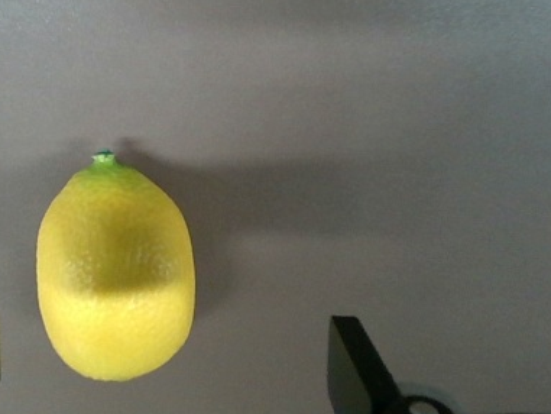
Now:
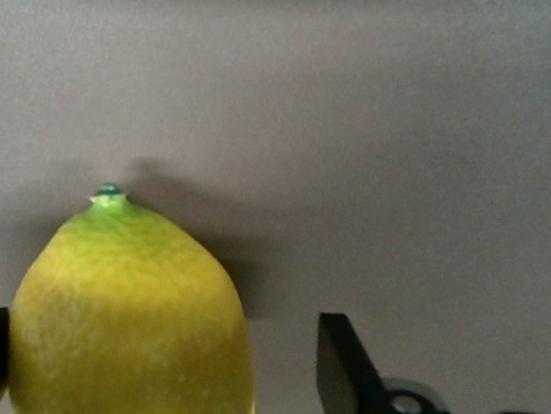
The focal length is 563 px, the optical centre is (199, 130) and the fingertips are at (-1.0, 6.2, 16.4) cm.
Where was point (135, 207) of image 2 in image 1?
[120, 163]
